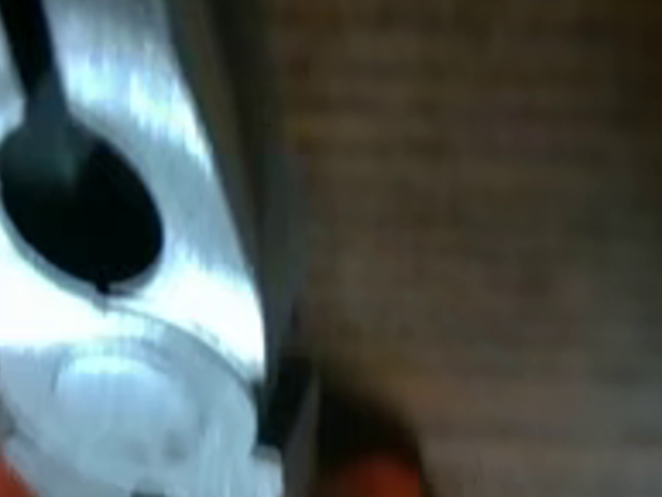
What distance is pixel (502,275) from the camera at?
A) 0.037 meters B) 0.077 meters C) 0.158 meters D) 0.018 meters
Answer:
B)
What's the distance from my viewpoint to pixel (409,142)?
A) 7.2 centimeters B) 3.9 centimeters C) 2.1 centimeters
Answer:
A)
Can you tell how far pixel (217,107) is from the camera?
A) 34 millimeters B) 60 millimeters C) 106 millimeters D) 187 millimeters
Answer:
B)
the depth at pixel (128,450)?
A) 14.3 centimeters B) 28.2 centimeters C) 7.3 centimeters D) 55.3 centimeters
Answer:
C)
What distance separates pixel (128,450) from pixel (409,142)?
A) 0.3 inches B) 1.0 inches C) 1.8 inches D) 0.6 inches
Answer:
B)
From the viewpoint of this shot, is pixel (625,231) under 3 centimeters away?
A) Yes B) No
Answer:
B)
